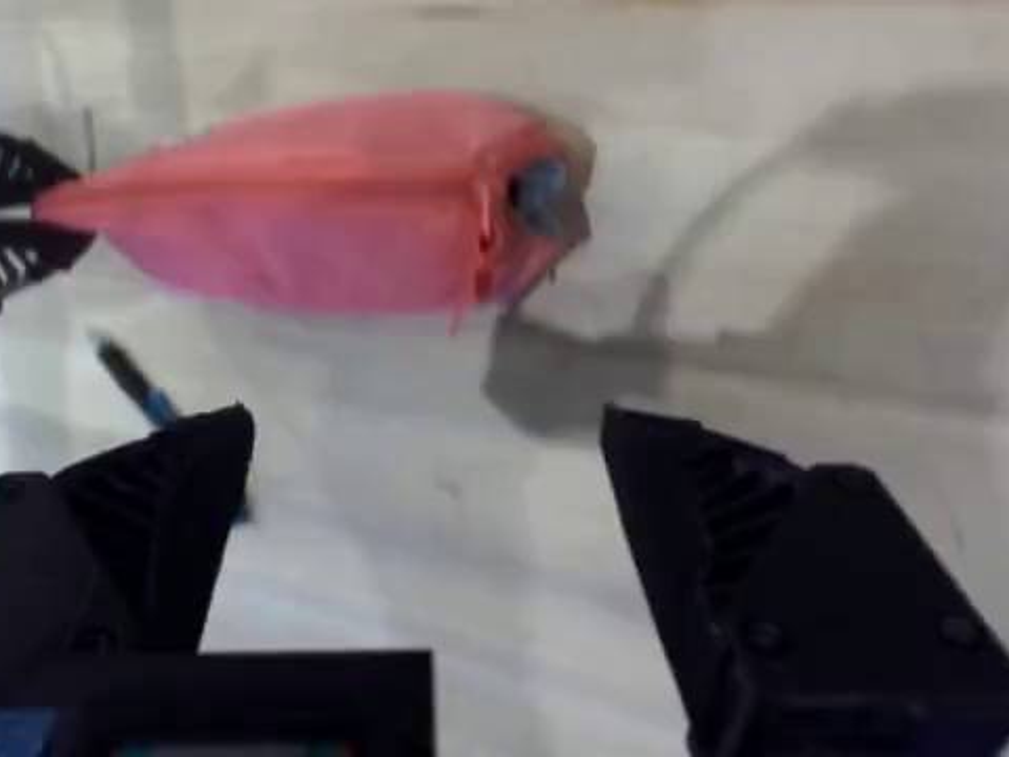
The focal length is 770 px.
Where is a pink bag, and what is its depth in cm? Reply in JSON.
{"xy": [335, 209], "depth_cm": 27.9}
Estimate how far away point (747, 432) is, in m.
0.31
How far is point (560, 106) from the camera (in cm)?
31.9
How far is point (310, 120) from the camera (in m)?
0.30
